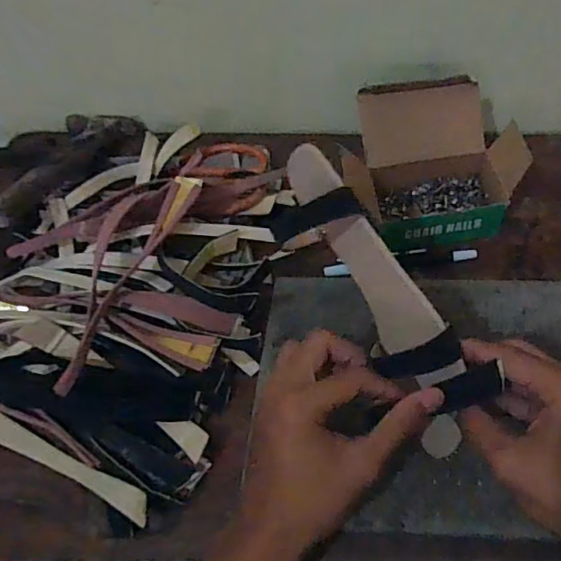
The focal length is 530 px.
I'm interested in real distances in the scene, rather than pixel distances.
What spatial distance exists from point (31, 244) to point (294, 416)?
34.5 cm

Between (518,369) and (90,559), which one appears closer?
(518,369)

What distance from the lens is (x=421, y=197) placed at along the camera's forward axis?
0.523 m

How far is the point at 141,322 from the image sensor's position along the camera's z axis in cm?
45.7

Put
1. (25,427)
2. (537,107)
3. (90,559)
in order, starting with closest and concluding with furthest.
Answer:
(90,559), (25,427), (537,107)

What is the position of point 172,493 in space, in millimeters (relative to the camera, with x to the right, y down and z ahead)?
(-77, 163, 412)

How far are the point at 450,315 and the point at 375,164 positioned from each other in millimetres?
166

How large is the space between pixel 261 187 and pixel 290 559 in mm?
347

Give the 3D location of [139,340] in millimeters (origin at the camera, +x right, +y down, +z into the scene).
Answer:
(-103, 49, 438)

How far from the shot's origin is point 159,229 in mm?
478

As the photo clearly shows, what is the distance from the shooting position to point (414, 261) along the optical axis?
49.7 centimetres

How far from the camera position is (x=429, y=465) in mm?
370

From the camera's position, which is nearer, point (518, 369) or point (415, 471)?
point (518, 369)

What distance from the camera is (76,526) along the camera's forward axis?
42.2 centimetres

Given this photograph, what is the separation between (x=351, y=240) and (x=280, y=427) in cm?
13.3

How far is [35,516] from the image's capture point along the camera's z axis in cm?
43.7

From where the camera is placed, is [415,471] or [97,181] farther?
[97,181]

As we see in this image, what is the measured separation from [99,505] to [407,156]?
0.400m

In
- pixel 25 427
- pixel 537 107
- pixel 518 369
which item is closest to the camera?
pixel 518 369

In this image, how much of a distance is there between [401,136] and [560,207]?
18.1 centimetres

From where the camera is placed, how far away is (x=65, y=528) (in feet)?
1.395

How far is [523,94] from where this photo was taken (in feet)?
1.887

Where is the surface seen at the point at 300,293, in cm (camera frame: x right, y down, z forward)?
(2.3, 1.4, 48.4)
